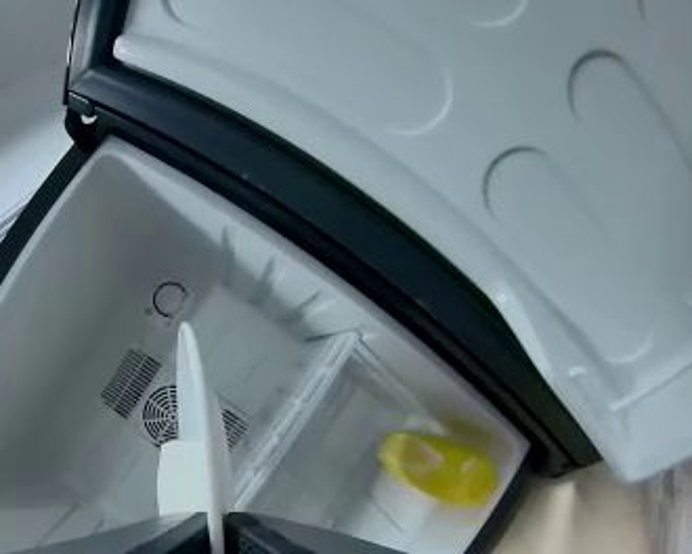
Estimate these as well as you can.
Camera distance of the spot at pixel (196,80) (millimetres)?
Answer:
142 mm
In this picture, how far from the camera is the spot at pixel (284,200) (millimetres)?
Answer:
168 mm
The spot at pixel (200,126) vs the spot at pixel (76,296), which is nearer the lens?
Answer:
The spot at pixel (200,126)
